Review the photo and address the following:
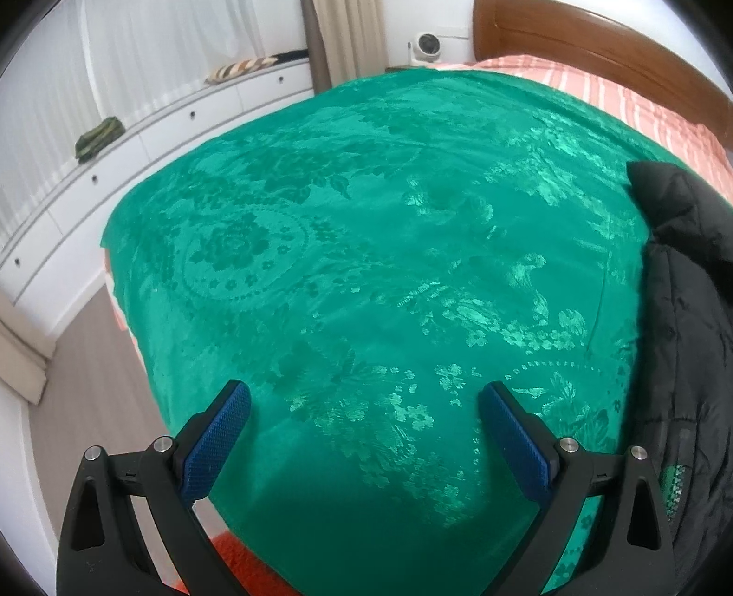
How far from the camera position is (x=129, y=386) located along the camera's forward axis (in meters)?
0.77

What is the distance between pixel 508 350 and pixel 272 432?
0.14 metres

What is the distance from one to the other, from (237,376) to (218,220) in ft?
0.58

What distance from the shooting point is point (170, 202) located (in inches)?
12.14

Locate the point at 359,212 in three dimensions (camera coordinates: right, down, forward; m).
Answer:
(-0.006, -0.075, 0.249)

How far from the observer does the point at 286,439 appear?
0.451 ft

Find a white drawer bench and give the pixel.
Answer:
(134,143)

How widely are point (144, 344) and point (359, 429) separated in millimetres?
202

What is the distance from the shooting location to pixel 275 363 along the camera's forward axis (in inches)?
6.51

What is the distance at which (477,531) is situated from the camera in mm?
96

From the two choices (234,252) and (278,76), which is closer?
(234,252)

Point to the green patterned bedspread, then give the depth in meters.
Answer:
(366, 226), 0.236 meters

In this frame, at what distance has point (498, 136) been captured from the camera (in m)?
0.36

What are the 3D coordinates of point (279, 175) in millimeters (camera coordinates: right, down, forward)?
(-101, -143, 308)

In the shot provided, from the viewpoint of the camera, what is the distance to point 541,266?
0.19 m

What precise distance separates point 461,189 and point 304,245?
163 mm

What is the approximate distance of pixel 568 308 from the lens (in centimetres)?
16.6

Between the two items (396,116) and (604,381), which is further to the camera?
(396,116)

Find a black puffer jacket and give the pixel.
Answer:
[692, 320]
